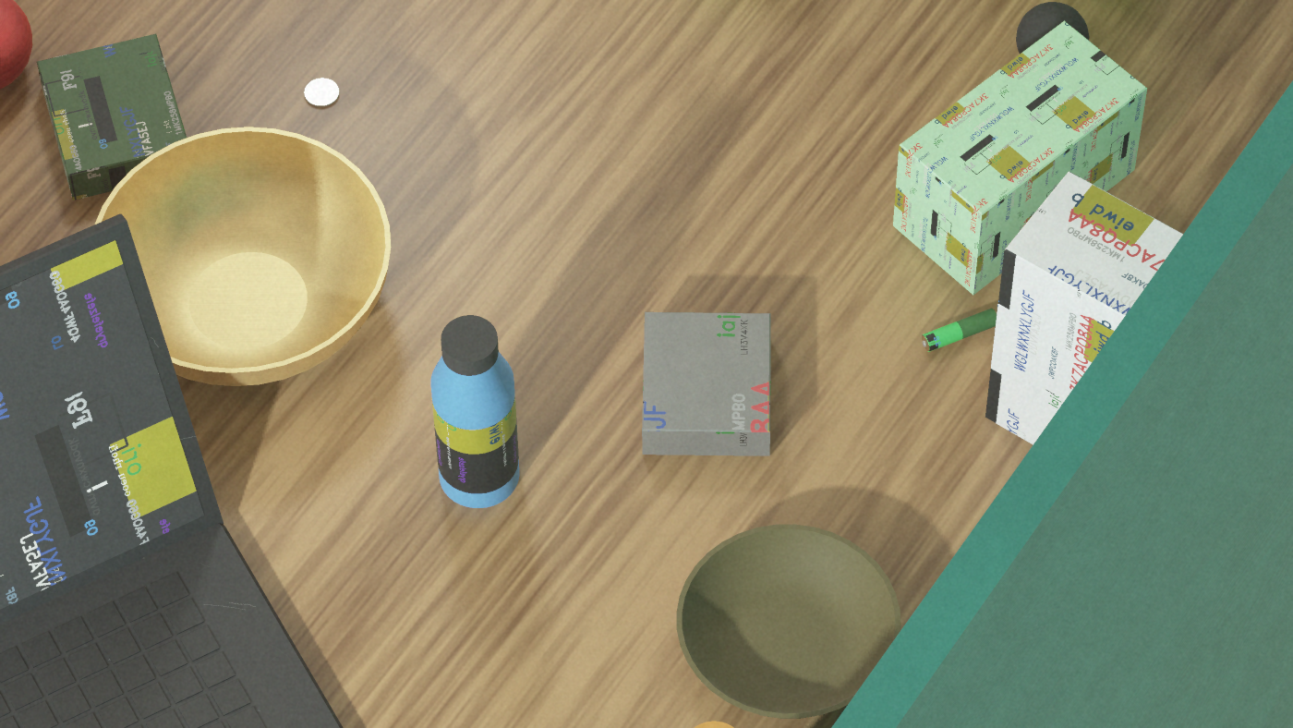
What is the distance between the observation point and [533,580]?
88.31 inches

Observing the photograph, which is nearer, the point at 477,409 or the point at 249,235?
the point at 477,409

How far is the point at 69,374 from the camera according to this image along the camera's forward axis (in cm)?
215.8

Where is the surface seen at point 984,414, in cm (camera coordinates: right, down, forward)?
(18.9, 2.8, 230.1)

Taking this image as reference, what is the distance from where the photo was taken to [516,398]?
2.309m

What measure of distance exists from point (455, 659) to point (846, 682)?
210 mm

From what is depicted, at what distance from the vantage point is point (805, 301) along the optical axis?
7.692ft

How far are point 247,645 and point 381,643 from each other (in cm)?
7.2

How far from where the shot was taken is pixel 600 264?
7.741 ft

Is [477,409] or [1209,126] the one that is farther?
[1209,126]

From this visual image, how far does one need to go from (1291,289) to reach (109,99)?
2.804 feet

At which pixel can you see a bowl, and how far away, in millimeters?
[254, 251], 2361 millimeters

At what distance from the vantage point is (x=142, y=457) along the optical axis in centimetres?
220.6

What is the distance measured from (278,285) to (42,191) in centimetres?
15.7

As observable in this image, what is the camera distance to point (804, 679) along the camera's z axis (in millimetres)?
2203

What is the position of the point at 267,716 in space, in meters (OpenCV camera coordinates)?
(-0.201, 0.187, 2.184)

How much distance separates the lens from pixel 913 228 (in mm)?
2354
